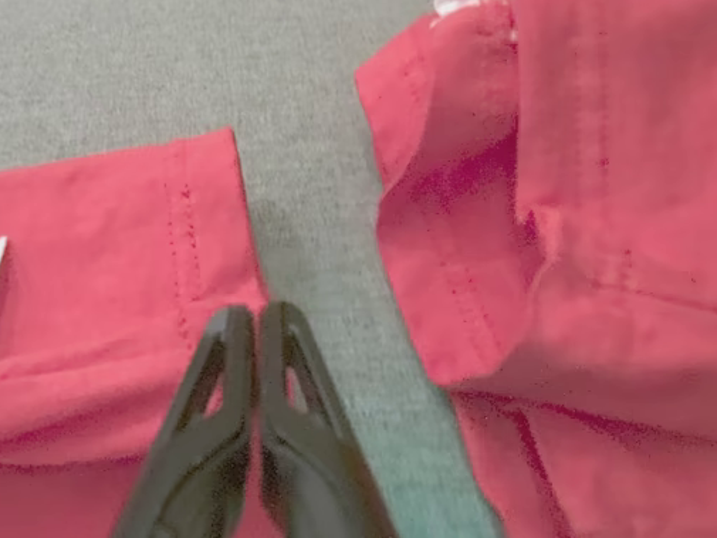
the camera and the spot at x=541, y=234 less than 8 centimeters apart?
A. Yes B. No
B
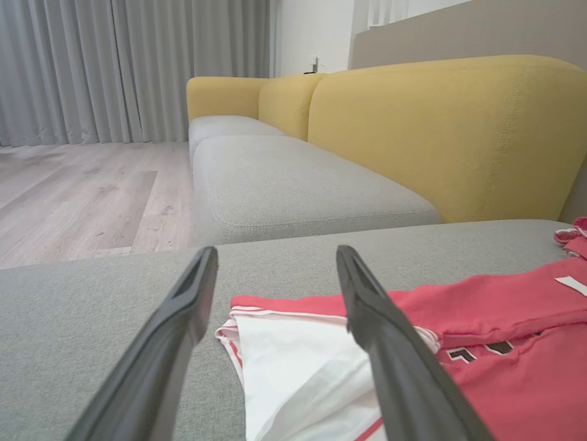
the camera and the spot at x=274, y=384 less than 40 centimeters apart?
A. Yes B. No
A
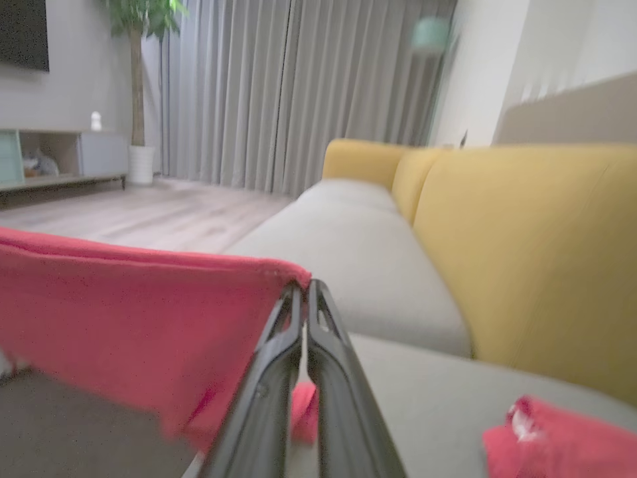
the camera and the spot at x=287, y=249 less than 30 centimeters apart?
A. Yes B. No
B
